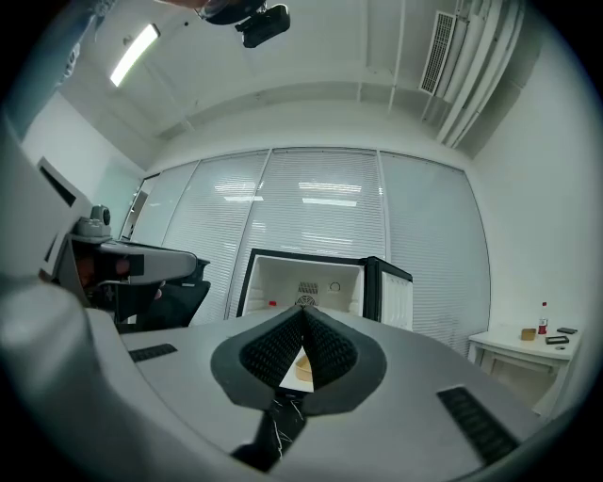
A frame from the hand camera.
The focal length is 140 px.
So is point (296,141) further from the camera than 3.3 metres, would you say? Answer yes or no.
no
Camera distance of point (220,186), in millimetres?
1388 millimetres
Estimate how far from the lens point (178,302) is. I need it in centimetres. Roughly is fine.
67 centimetres
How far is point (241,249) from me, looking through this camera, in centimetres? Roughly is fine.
110 centimetres
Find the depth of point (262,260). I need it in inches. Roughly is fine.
21 inches
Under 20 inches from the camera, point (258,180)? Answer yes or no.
no
